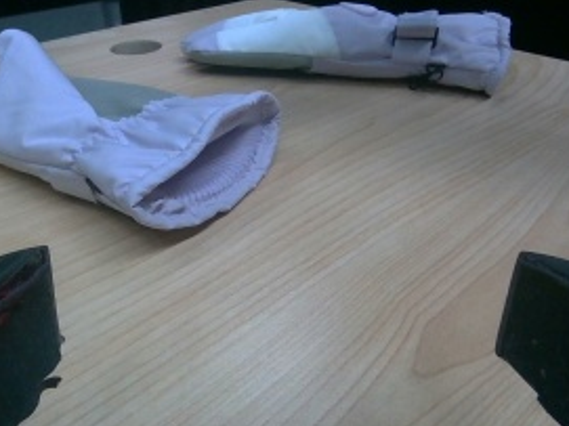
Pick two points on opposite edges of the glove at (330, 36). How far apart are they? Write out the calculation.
True size ≈ 22.2 cm
Endpoints: (215, 24), (509, 55)
Size in the image = √((509 − 215)² + (55 − 24)²) = 296 px
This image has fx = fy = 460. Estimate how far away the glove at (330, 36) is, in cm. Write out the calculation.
Depth = focal length × true size ÷ size in the image = 460 × 22.2 ÷ 296 = 34.5 cm
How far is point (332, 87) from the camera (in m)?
0.347
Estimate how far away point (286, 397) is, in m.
0.143
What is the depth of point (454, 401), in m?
0.141
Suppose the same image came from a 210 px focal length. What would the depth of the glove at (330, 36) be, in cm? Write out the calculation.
Depth = focal length × true size ÷ size in the image = 210 × 22.2 ÷ 296 = 15.8 cm
